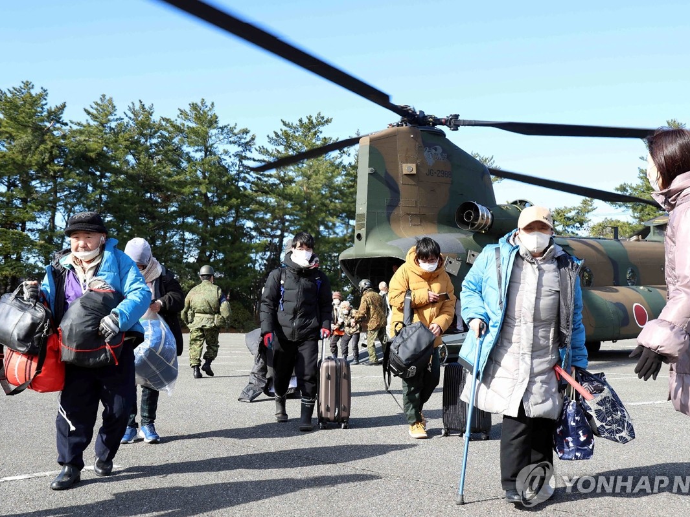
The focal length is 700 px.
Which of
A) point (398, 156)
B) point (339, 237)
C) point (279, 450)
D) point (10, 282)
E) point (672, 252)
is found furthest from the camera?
point (339, 237)

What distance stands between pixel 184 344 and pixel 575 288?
1816 centimetres

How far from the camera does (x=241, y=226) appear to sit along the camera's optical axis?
44.5m

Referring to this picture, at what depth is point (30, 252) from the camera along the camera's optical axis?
3502cm

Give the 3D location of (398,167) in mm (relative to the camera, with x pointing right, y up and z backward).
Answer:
(986, 1662, -12737)

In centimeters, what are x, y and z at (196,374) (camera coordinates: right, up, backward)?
(-244, -192, -1152)

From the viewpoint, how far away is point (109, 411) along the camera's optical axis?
489cm

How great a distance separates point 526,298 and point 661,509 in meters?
1.49

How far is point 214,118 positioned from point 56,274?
4091cm

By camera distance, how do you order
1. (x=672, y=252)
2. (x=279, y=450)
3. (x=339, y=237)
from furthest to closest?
(x=339, y=237), (x=279, y=450), (x=672, y=252)

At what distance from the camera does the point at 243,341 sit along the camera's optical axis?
78.3 feet

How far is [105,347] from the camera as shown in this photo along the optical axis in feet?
15.3

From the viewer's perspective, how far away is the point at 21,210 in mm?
35034

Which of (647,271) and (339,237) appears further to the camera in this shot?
(339,237)

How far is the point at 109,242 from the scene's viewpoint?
16.9 ft

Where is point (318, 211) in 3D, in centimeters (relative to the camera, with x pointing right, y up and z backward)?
(-170, 303, -4468)

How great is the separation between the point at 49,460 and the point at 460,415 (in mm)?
3540

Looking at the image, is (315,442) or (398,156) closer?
(315,442)

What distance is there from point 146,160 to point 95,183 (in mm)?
4195

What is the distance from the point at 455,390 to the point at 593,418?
2394mm

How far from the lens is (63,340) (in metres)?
4.58

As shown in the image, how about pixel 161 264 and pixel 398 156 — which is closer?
pixel 161 264

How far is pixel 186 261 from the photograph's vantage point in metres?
41.4
